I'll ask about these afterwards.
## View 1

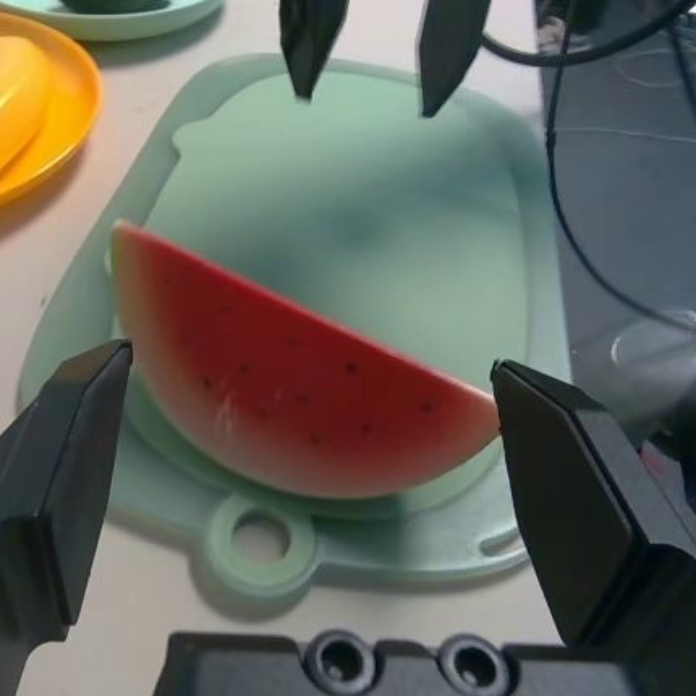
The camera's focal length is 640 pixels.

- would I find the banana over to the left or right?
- Left.
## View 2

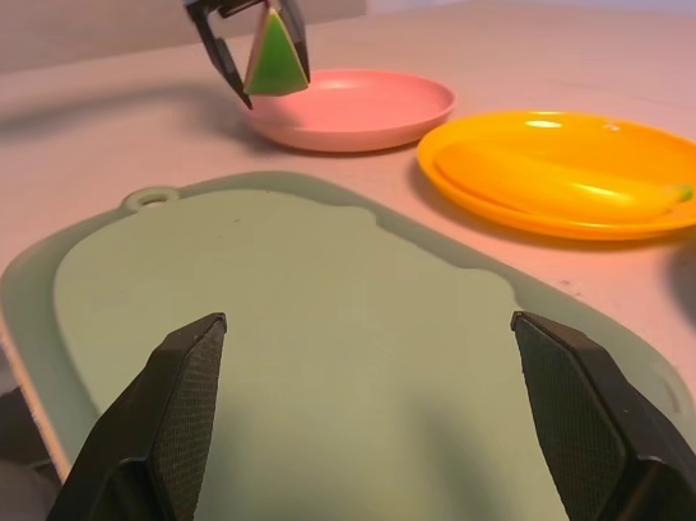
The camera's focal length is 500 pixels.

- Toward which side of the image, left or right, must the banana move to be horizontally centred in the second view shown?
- Left.
